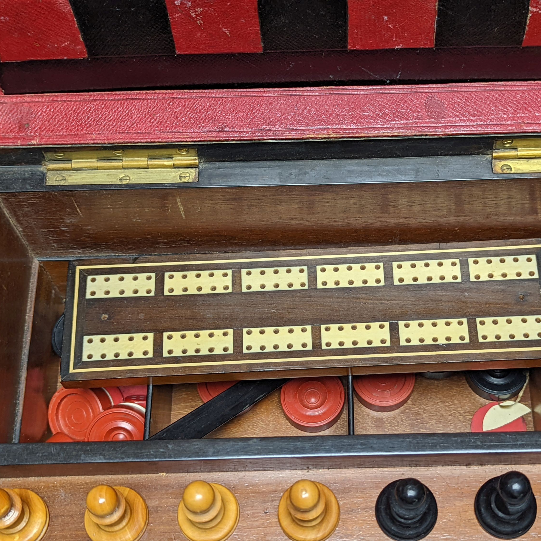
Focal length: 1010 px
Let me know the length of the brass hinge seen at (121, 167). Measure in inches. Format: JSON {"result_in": 2.8}
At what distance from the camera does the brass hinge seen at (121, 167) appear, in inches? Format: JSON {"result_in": 18.3}
